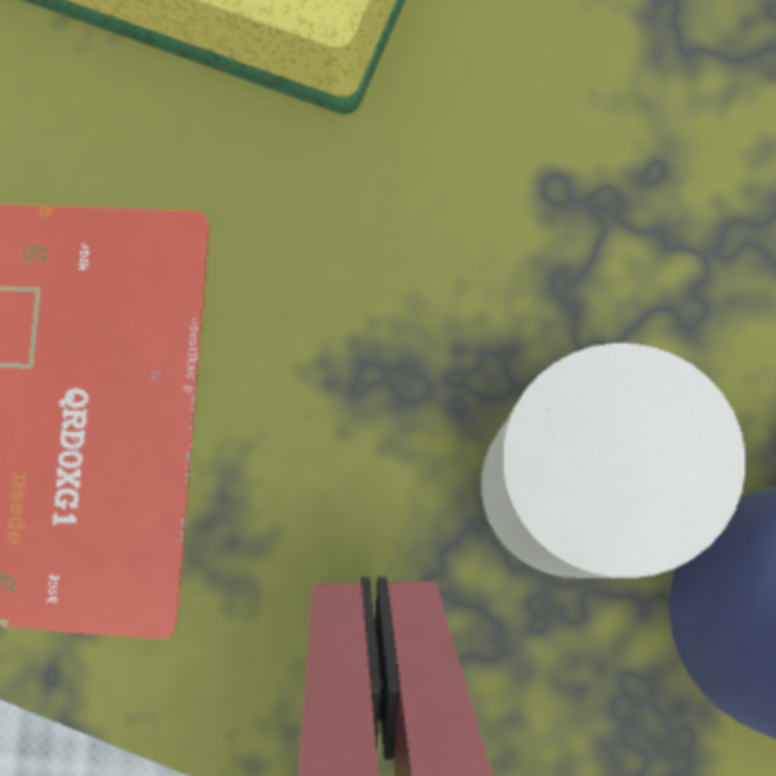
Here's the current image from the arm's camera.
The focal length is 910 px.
### Say whether the card is less than 18 cm from the pincer tips. Reply YES or NO.
YES

### can u tell if point (161, 418) is left or right of gripper
left

### Guess how far point (616, 610) is from the lens. (Unit: cm) Round it.
17 cm

### Distance-wise, which is closer to the fingertips: the cylinder seen at (614, 464) or point (376, 17)?
the cylinder seen at (614, 464)

### Is point (161, 418) still farther away than 2 cm along the line the tool tip is pointing? Reply YES or NO.
YES

### Check whether the end effector's approach axis comes within 3 cm of point (616, 610). Reply YES or NO.
NO

